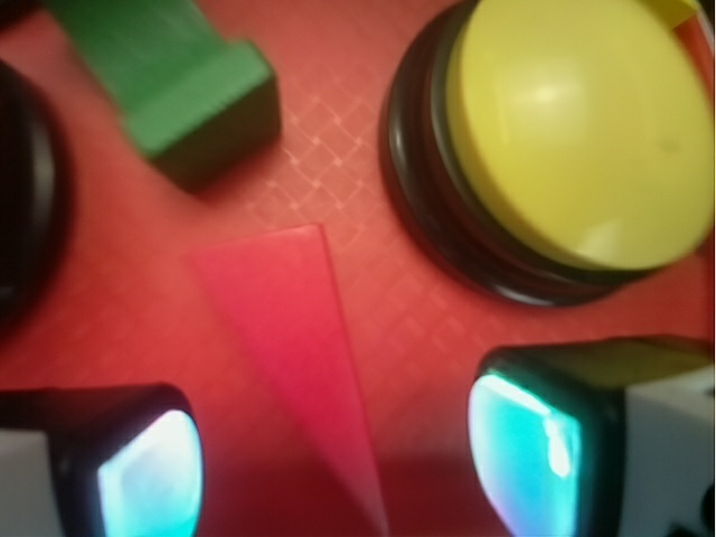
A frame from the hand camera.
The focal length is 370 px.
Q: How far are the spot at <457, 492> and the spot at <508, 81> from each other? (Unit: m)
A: 0.101 m.
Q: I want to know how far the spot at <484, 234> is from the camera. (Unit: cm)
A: 8.3 cm.
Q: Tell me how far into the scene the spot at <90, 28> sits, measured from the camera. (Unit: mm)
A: 78 mm.
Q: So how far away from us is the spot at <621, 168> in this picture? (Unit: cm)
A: 6.9 cm.
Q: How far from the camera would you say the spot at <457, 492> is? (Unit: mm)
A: 97 mm.
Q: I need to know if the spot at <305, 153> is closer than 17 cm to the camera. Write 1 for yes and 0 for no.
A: 1
